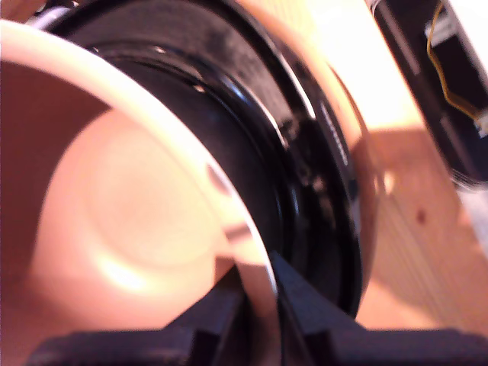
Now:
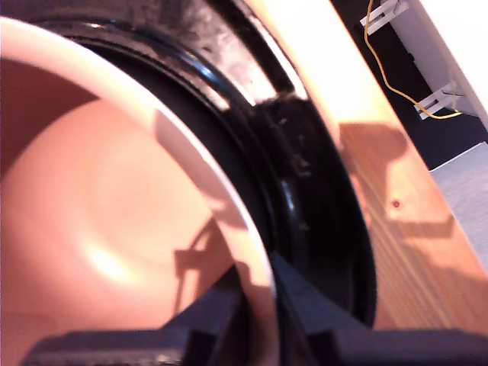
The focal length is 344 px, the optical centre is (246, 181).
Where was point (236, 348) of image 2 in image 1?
on the gripper
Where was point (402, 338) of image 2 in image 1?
on the gripper
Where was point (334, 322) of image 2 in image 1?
on the gripper
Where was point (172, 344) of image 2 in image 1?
on the gripper
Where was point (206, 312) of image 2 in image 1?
on the gripper
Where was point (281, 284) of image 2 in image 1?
on the gripper
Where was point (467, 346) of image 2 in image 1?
on the gripper
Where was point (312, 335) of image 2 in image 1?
on the gripper
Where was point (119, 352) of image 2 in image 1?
on the gripper
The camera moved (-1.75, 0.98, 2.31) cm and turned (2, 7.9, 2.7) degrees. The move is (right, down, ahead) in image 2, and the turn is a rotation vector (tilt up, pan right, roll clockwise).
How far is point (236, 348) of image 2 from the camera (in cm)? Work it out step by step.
Match in image 1: it moves with the camera, so can't triangulate
Estimated depth ≈ 9.6 cm
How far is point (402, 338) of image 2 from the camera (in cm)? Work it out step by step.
Match in image 1: it moves with the camera, so can't triangulate
Estimated depth ≈ 5.5 cm
